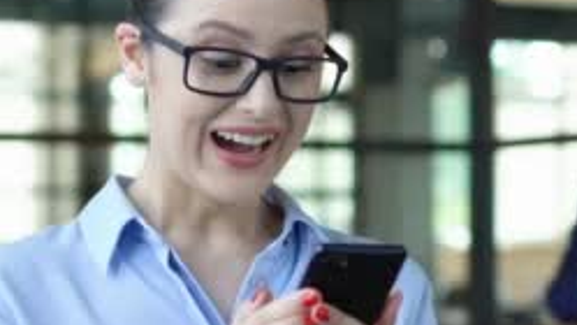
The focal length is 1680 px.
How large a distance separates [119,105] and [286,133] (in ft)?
11.8

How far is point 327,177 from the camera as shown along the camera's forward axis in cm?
509

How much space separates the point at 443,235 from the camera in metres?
5.19

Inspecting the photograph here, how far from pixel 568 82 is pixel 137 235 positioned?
352 cm

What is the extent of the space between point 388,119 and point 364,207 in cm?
28

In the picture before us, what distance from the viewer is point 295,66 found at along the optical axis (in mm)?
1292

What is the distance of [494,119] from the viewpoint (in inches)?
202

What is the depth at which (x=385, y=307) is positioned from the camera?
1202 millimetres

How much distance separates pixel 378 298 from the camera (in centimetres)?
118

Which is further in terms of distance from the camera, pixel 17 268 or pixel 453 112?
pixel 453 112

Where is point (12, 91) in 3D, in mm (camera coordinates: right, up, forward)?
(-779, 199, 4792)

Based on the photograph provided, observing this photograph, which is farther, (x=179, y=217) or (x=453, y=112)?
(x=453, y=112)

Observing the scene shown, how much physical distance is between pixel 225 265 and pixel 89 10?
3.60m

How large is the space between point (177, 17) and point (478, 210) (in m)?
3.95

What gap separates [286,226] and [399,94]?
3779mm

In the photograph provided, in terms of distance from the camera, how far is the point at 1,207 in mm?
4783

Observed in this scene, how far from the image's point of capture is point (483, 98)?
5.17 meters

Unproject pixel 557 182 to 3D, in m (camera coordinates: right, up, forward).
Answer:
(0.77, -0.06, 4.79)

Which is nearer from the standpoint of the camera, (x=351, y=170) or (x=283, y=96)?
(x=283, y=96)

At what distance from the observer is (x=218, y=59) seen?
1.28 meters

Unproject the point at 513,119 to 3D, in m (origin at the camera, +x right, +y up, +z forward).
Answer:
(0.68, 0.13, 5.03)
